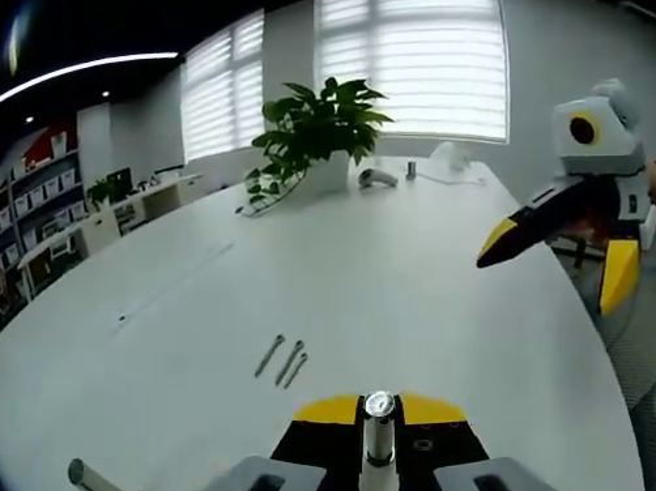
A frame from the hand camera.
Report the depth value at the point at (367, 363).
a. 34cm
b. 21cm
b
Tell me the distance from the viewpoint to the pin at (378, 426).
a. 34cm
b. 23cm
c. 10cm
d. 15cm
c
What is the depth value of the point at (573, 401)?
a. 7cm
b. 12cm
b
